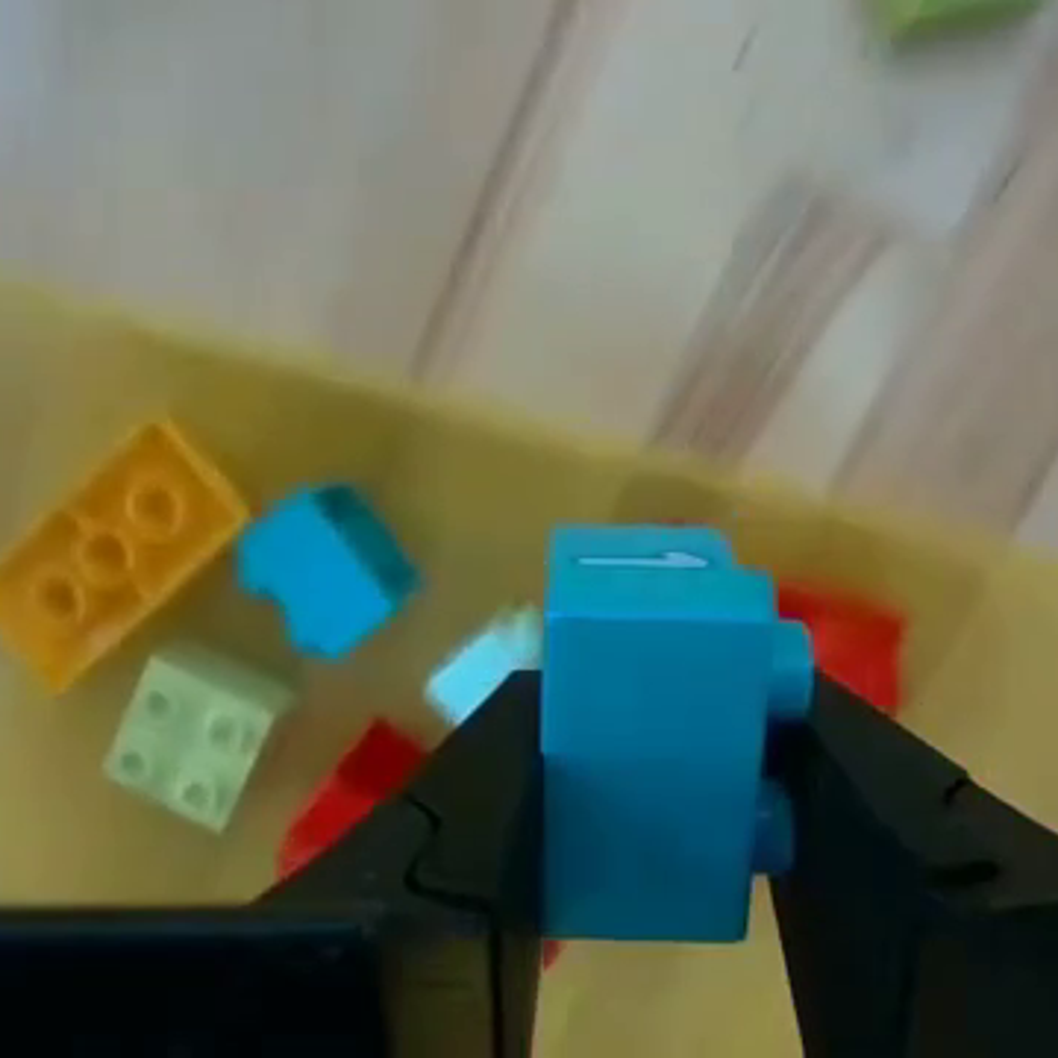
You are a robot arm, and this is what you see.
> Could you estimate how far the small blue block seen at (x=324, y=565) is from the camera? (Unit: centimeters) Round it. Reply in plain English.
Roughly 20 cm.
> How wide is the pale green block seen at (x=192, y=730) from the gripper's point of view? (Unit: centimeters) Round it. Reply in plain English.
I'd estimate 3 cm.
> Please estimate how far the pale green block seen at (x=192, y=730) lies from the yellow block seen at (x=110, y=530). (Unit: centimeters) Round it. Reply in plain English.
About 5 cm apart.
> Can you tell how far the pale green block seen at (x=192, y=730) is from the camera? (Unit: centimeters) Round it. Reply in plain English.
Somewhere near 22 cm.
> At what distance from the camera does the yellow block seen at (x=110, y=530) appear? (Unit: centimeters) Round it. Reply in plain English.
It's about 21 cm away.
